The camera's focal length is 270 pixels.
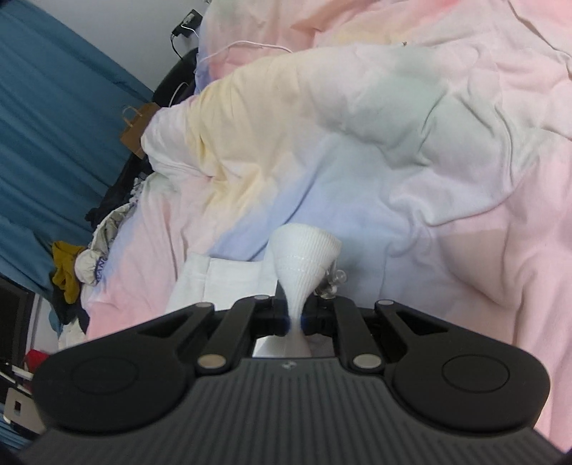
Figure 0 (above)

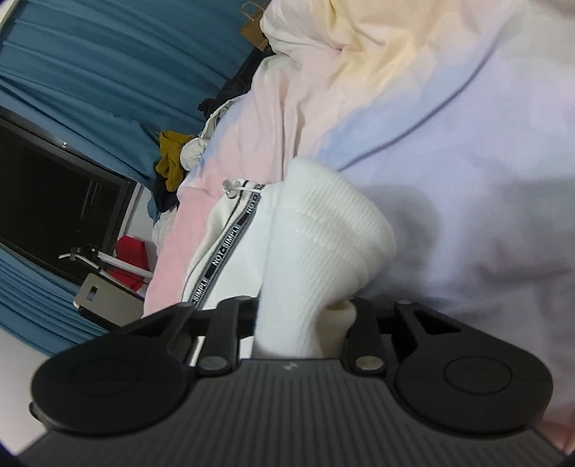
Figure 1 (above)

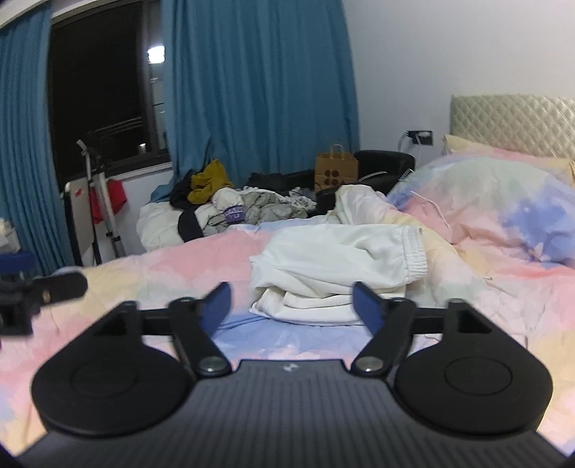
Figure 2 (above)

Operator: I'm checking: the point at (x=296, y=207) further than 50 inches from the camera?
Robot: yes
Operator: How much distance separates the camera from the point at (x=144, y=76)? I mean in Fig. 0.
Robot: 60.4 inches
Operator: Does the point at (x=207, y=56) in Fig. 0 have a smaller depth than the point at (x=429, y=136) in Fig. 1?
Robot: no
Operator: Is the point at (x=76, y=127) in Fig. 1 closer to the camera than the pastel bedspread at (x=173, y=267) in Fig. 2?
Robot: no
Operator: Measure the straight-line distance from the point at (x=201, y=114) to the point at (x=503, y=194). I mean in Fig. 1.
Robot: 65.4 inches
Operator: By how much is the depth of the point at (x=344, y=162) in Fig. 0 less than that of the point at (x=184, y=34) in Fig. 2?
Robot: 47.5 inches
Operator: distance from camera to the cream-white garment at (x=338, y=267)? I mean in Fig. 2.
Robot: 20.6 inches
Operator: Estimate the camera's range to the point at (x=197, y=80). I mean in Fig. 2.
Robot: 61.2 inches
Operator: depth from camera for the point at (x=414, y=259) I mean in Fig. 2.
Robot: 18.1 inches
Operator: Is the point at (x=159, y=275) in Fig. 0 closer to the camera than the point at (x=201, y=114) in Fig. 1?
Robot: yes
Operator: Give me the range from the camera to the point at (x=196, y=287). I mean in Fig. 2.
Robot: 24.3 inches
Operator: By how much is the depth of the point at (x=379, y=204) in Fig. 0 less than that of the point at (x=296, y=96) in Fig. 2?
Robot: 68.5 inches
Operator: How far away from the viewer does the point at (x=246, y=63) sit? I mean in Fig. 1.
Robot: 57.0 inches
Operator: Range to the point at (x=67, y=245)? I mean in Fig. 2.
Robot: 58.8 inches
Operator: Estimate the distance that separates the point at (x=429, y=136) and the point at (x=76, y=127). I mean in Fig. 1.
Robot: 68.7 inches
